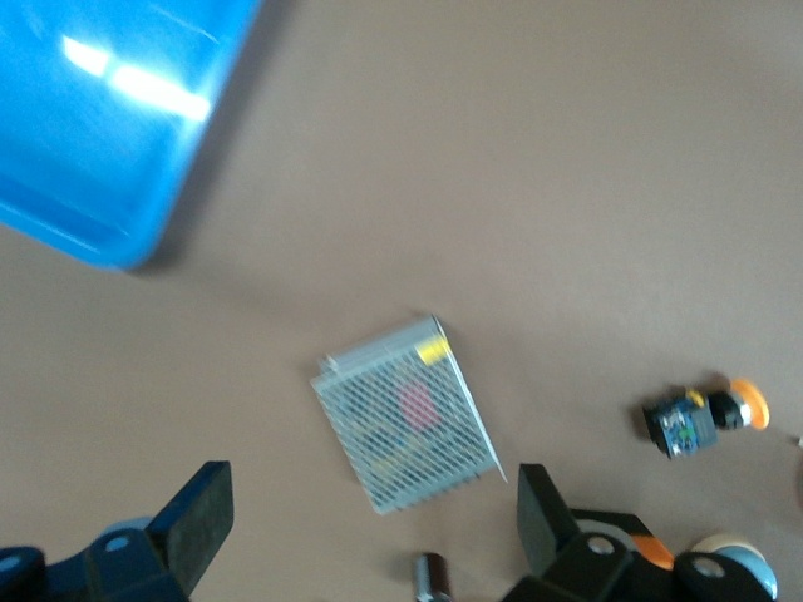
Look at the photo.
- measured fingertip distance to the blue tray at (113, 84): 34.4 centimeters
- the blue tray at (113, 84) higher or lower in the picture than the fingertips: higher
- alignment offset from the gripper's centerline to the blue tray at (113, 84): left by 19.7 centimeters, up by 20.3 centimeters
